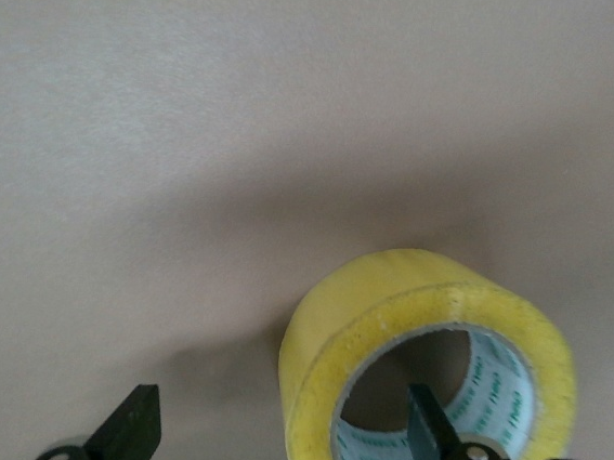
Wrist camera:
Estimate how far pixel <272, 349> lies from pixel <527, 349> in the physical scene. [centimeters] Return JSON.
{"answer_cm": 10.0}
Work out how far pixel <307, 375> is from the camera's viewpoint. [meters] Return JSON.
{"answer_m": 0.134}
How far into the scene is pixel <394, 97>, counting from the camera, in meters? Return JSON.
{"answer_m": 0.170}
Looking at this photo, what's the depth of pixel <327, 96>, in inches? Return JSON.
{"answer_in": 6.5}
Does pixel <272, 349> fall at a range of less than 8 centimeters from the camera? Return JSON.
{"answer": false}
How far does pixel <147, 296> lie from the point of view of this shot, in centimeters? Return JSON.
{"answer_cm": 17.1}
